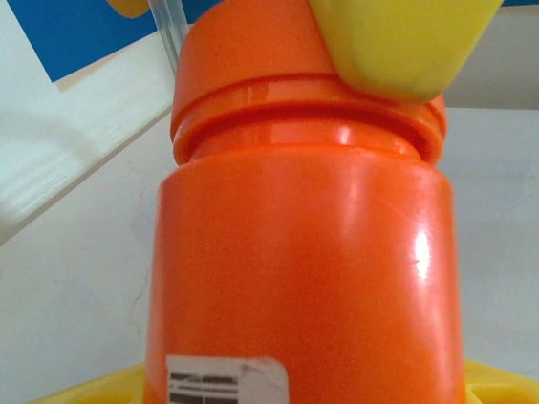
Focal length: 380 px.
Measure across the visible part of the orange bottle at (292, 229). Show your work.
Real span ≈ 5.0 cm
Edge pixels: (157, 229), (453, 229)
Span in the image = 453 - 157 = 296 px
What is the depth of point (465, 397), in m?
0.061
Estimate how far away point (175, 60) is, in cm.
72.4
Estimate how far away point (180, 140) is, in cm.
6.7
